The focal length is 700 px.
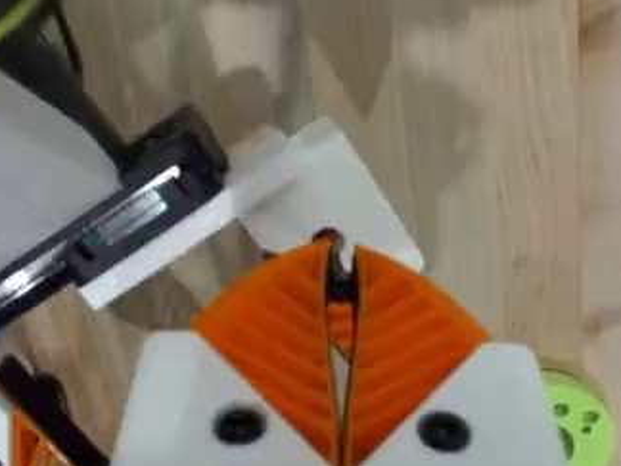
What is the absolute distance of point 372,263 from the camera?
0.182 metres

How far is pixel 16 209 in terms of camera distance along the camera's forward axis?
0.531 ft

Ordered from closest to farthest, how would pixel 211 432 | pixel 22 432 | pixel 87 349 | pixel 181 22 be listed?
pixel 211 432, pixel 22 432, pixel 181 22, pixel 87 349

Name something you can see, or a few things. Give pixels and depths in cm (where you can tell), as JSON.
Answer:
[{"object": "black holder", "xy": [112, 225], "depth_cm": 18.7}, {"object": "yellow-green vegetable", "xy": [572, 430]}]

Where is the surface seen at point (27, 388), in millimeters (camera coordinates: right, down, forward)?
(-94, 52, 234)

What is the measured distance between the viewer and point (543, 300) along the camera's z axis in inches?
16.30

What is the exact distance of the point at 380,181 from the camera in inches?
15.33

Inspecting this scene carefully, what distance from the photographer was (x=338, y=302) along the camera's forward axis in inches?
7.03

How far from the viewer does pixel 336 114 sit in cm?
37.6

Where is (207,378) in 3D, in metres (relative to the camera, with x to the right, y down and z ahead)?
(-0.022, 0.031, 0.147)

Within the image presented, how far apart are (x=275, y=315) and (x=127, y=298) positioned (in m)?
0.267

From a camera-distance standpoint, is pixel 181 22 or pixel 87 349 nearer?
pixel 181 22

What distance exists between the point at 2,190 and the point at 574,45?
306 mm

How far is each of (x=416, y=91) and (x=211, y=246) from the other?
0.144m

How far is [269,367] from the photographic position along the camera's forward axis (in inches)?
6.11

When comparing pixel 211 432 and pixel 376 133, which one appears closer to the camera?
pixel 211 432

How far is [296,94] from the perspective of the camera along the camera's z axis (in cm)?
37.3

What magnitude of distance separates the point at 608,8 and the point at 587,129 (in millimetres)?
62
